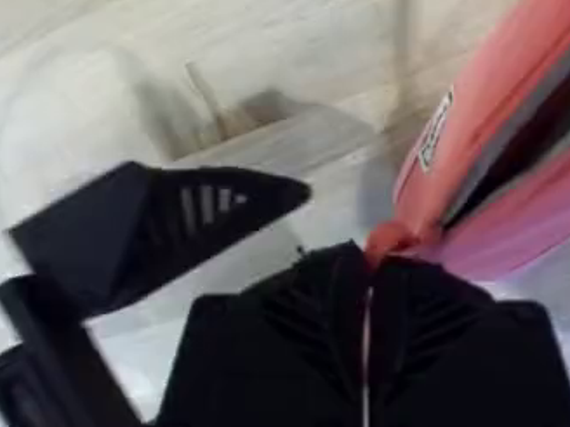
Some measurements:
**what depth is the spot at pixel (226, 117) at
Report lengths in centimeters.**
Somewhere near 35.1 centimeters.

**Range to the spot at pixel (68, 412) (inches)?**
About 8.5 inches from the camera.

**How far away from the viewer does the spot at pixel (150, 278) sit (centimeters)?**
The camera is 23.3 centimeters from the spot at pixel (150, 278).

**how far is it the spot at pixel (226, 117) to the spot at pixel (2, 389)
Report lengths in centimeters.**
My estimate is 18.2 centimeters.

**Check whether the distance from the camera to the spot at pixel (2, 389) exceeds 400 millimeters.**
no

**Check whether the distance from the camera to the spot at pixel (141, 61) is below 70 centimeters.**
yes

